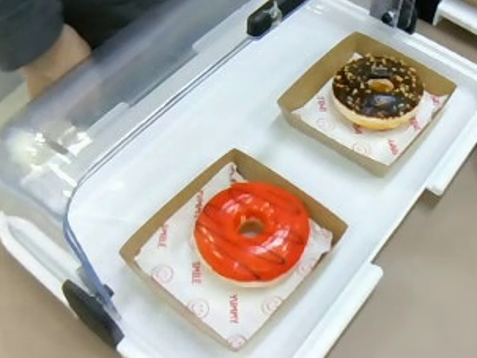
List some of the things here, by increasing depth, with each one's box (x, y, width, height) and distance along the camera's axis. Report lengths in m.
red frosted donut: [194, 183, 116, 101], 0.466 m
chocolate donut: [332, 55, 91, 74], 0.564 m
cardboard food tray: [277, 32, 180, 143], 0.577 m

